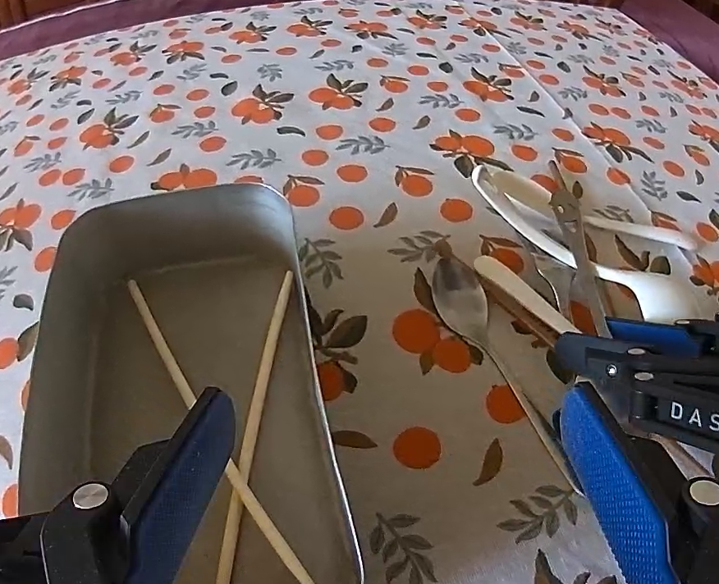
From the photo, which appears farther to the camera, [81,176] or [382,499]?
[81,176]

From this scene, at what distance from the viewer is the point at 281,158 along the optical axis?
351 mm

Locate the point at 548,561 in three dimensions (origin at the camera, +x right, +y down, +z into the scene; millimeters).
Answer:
(78, 117, 183)

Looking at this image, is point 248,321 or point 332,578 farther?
point 248,321

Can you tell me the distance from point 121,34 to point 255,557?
1.979 ft

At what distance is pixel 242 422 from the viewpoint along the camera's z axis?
8.86 inches

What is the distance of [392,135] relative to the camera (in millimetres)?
371

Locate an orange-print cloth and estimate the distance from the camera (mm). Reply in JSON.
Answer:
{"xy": [319, 93], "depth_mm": 411}

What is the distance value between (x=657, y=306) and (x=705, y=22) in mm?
1263

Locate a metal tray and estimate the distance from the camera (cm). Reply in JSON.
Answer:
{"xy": [88, 266], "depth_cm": 24.4}

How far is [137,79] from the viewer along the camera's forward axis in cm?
44.0

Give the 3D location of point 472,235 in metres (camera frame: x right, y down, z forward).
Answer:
(0.069, -0.034, 0.305)

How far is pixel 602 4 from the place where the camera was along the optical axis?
2.382 feet

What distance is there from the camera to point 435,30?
1.681 feet

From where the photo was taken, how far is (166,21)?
545mm

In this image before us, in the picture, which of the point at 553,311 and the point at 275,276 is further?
the point at 275,276

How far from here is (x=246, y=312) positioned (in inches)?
10.37

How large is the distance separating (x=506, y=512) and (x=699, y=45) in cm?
108.5

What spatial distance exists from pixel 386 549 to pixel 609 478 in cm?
13.0
